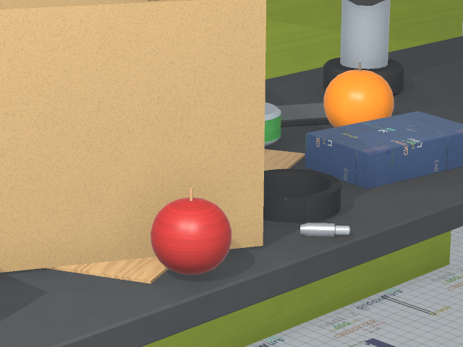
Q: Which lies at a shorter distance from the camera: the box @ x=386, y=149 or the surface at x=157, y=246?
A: The surface at x=157, y=246.
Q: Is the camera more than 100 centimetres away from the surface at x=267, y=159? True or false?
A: True.
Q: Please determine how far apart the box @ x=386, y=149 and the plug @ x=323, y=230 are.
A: 18 centimetres.
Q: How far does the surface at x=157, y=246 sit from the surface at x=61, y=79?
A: 16 centimetres.
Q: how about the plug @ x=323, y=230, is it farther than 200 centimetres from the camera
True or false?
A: False.
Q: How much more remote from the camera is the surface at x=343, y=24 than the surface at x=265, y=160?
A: 29 centimetres.
